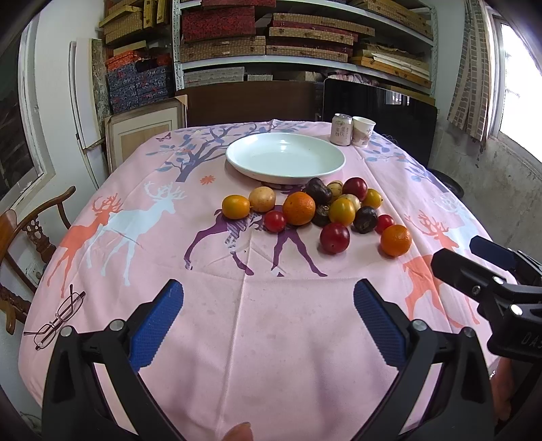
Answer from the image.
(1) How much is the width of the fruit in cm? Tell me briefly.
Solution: Approximately 3.9cm.
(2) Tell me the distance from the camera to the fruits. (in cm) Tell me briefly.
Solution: Around 29.5cm.
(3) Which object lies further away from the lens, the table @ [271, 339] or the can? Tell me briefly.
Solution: The can is further away.
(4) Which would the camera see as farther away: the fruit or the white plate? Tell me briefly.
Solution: The white plate is the farther one.
